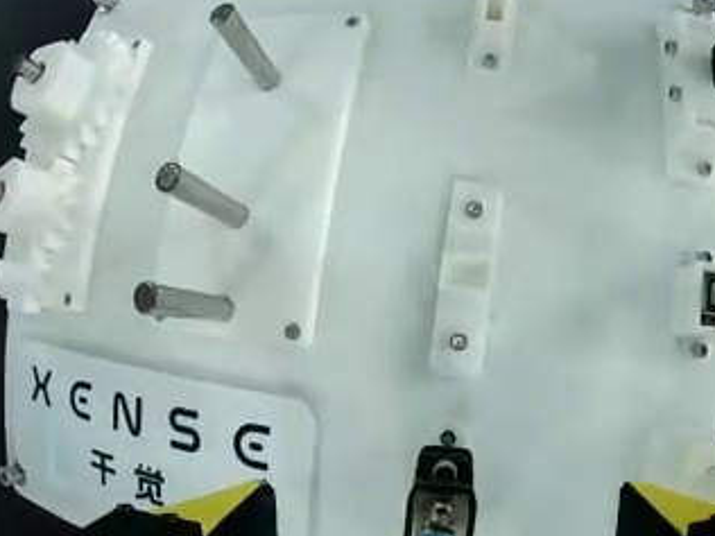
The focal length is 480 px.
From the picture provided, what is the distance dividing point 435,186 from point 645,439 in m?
0.106

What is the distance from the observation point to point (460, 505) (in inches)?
3.73

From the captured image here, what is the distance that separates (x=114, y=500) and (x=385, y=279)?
13.8cm

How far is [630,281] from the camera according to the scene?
13.2 centimetres

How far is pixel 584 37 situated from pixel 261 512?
180 mm

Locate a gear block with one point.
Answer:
(46, 170)

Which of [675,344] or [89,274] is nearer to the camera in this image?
[675,344]

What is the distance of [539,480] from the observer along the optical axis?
0.129 meters

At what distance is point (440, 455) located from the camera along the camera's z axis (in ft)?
0.382

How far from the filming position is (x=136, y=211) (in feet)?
0.562

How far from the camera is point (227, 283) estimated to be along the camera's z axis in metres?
0.153

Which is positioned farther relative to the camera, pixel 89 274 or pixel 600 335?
pixel 89 274

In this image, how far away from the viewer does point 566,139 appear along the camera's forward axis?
14.3cm

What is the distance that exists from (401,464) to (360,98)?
0.121 m

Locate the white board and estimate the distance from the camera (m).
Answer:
(560, 66), 0.147 m

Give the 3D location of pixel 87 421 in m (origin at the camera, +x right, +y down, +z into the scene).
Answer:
(-0.112, 0.056, 0.163)

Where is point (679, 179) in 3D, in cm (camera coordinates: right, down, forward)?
(10.4, -3.3, 13.1)

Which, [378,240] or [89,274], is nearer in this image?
[378,240]

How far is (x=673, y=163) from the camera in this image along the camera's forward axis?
13.1cm

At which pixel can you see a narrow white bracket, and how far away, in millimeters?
(467, 261), 140 millimeters
